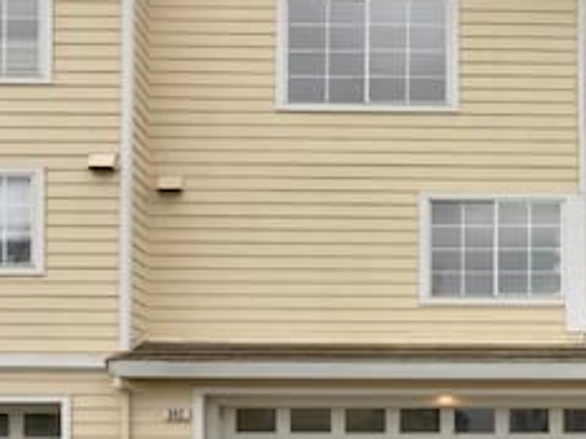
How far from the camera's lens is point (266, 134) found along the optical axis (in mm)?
14564

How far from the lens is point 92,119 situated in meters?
14.2

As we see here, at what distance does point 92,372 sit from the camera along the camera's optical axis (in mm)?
14007

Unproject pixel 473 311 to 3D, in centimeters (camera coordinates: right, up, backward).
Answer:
(212, -109, -1418)

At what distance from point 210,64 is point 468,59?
307 centimetres

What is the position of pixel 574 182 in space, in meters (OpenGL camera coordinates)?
(3.33, 0.43, -14.13)

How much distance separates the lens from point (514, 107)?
14.2 m

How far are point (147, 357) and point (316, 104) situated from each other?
3551 mm

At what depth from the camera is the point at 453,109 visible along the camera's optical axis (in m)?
14.3

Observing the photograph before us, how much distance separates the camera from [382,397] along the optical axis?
13.9 meters

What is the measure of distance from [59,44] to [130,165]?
5.28ft

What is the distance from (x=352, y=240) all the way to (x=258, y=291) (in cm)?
124

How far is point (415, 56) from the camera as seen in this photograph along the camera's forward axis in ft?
47.6

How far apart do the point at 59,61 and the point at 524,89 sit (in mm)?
5376

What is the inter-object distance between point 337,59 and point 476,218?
8.31 feet

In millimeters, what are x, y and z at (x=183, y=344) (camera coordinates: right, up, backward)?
(-1241, -1434, -14269)

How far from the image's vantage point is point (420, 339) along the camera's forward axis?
1422 centimetres

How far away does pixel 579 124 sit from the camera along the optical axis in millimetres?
14200
